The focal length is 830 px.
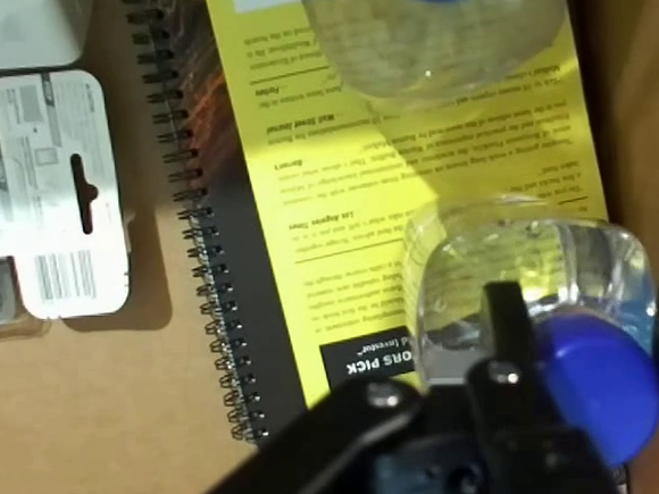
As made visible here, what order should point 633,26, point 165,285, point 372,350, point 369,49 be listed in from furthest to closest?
point 165,285
point 372,350
point 633,26
point 369,49

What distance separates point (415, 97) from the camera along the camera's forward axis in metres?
0.214

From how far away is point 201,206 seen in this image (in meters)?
0.365

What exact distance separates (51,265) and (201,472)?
111 millimetres

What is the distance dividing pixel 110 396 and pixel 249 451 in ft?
0.211

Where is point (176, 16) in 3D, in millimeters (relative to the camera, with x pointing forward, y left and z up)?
(359, 62, 95)

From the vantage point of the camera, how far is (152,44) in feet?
1.189

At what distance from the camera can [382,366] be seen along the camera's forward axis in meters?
0.338

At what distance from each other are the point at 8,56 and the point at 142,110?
53 mm

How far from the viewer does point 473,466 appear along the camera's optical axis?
0.118m

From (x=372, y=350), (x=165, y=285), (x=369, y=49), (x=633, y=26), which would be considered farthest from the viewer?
(x=165, y=285)

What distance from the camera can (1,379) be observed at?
38.2cm

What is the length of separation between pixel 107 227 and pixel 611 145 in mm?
208

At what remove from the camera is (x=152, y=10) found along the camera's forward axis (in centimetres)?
36.0

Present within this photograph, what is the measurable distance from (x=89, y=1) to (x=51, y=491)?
0.691 ft

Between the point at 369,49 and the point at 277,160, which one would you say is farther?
the point at 277,160

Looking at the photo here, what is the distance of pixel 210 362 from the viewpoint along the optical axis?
14.75 inches

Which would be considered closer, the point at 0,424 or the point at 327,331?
the point at 327,331

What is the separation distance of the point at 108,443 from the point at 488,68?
259 millimetres

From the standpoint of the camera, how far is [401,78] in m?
0.205

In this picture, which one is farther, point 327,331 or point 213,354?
point 213,354

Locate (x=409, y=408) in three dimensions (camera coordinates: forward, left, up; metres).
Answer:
(0.119, -0.012, -0.023)

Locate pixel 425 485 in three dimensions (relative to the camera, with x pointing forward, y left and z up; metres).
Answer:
(0.118, -0.014, -0.034)
